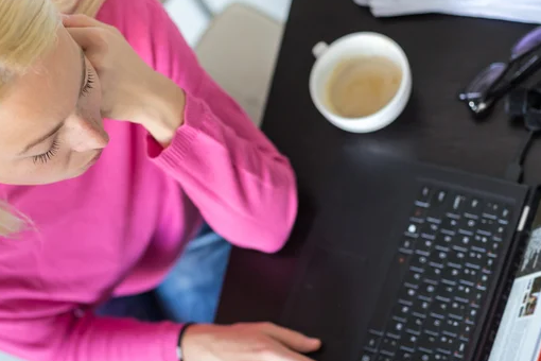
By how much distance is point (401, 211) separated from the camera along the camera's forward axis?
0.68 metres

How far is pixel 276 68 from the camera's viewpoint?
79cm

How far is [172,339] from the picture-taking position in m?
0.77

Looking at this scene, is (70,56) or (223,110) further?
(223,110)

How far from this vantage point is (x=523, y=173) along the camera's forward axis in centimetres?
65

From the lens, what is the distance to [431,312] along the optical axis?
630mm

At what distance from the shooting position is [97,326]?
81 cm

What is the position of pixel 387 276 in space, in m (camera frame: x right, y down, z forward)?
(0.13, 0.11, 0.67)

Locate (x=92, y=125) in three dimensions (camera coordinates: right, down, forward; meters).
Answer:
(-0.16, -0.05, 0.53)

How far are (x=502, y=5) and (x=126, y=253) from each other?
57 centimetres

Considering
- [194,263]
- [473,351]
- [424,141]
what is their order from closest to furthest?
[473,351] < [424,141] < [194,263]

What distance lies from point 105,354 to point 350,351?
0.33 meters

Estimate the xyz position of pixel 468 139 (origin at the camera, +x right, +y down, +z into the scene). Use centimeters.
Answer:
(23, -5, 69)

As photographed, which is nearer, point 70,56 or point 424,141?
point 70,56

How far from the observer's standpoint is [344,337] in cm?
67

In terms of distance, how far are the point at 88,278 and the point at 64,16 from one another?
360 mm

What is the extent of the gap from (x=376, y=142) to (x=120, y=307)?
1.70 ft

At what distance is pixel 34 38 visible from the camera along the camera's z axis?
449 millimetres

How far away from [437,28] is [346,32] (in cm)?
11

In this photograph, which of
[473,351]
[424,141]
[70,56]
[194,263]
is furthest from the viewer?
[194,263]

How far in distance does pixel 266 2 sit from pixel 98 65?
83cm

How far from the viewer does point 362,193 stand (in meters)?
0.71
